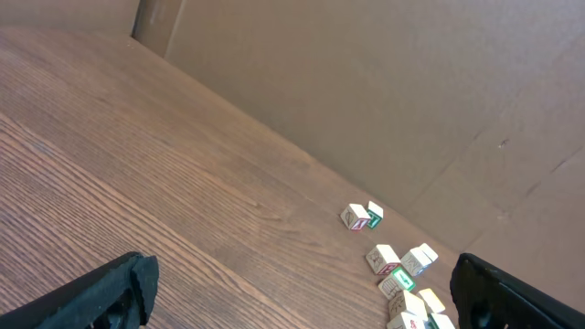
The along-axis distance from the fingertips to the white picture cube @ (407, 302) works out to 17.0 centimeters.
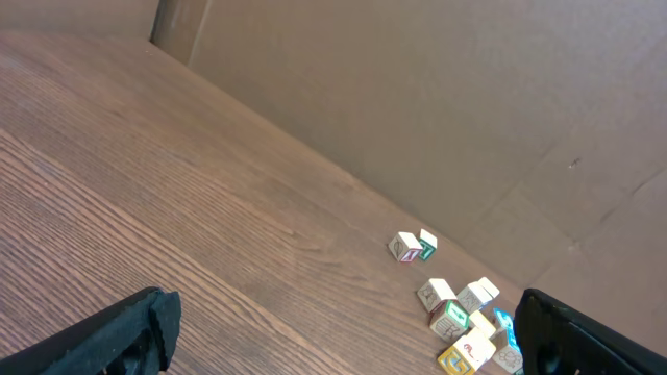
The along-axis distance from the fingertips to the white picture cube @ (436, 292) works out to 24.3 centimeters.
